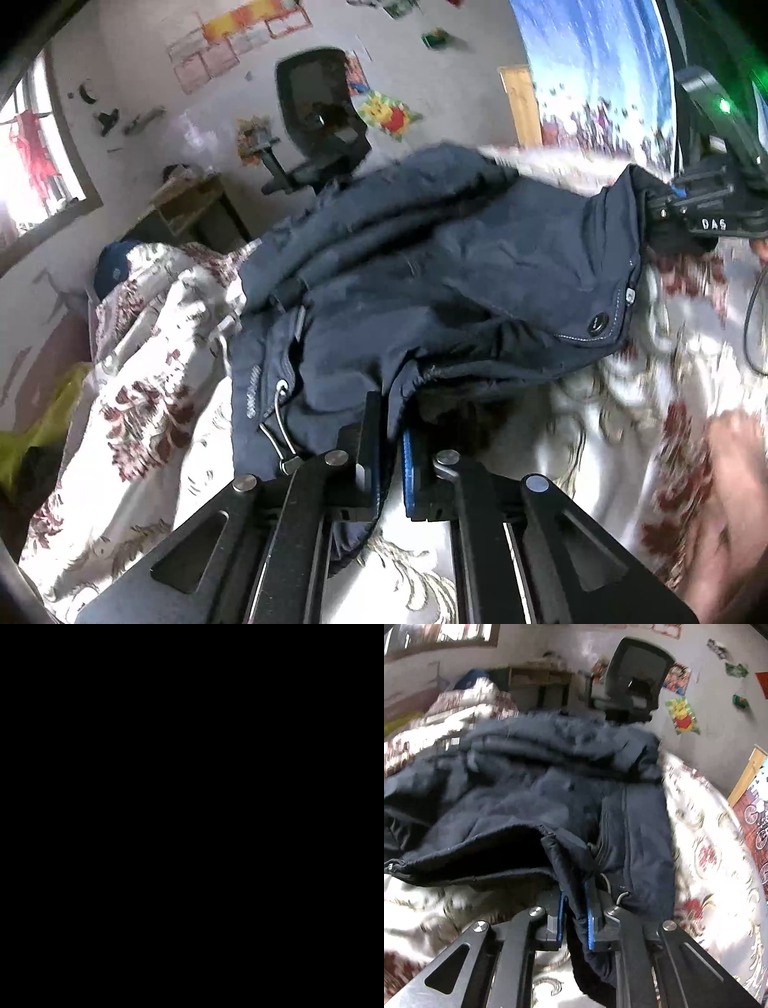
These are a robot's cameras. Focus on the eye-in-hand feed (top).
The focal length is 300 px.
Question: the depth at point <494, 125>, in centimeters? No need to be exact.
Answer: The camera is 193 centimeters from point <494, 125>.

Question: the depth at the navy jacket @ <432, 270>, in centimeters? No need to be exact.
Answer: The camera is 32 centimeters from the navy jacket @ <432, 270>.

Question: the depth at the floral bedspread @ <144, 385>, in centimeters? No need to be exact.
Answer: The camera is 29 centimeters from the floral bedspread @ <144, 385>.

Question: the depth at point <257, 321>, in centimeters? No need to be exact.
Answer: The camera is 33 centimeters from point <257, 321>.

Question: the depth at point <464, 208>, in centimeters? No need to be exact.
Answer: The camera is 38 centimeters from point <464, 208>.

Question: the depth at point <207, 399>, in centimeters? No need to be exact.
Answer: The camera is 31 centimeters from point <207, 399>.

